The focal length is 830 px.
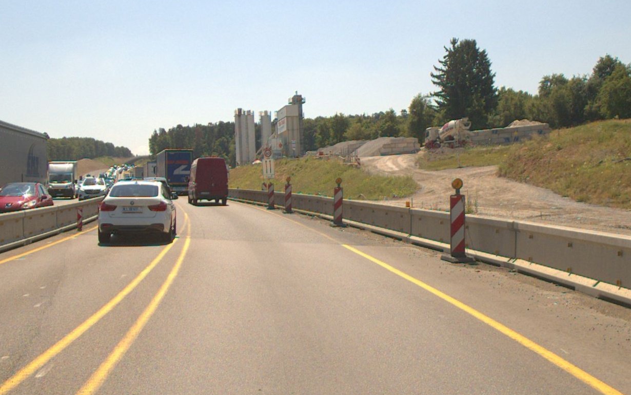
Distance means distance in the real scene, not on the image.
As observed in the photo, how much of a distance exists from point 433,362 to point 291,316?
2.80 meters

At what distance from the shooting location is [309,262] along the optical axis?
608 inches

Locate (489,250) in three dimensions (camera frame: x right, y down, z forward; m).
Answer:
(3.18, 0.92, 15.25)

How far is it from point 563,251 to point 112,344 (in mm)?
7011

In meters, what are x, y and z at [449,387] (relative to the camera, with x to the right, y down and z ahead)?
(1.00, 1.34, 6.22)

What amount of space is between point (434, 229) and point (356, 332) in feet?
33.3

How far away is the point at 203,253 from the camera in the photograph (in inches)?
698

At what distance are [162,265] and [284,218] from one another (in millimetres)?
17234

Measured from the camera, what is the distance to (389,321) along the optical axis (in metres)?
9.08

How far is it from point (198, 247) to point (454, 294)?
30.4ft

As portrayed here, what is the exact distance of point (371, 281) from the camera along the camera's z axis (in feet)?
41.3

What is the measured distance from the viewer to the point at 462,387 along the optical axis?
6225 mm

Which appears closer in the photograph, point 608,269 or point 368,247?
point 608,269

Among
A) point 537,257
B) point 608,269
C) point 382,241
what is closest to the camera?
point 608,269

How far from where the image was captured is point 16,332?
856cm

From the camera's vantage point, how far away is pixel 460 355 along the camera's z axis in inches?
288

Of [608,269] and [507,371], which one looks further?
[608,269]

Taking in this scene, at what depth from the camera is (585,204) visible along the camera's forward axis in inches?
1661

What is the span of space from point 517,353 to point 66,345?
13.8 feet

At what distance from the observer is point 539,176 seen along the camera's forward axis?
2100 inches

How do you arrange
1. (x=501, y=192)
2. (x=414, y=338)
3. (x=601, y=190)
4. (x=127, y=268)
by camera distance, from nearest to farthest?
(x=414, y=338) → (x=127, y=268) → (x=601, y=190) → (x=501, y=192)

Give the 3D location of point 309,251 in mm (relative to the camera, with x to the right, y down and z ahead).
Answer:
(-126, 1116, 18061)
